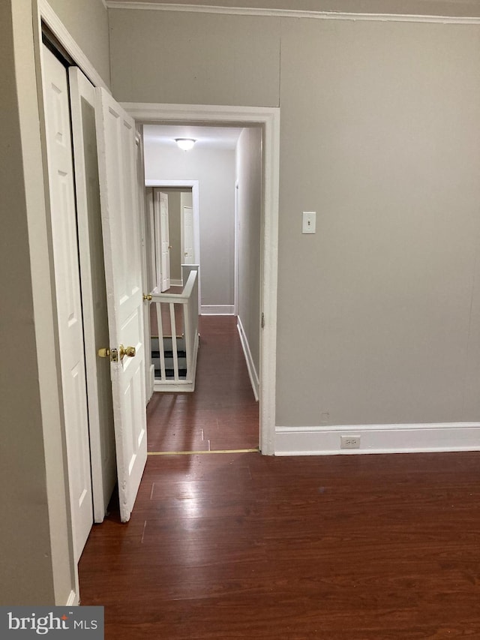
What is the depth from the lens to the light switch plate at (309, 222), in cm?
264.3
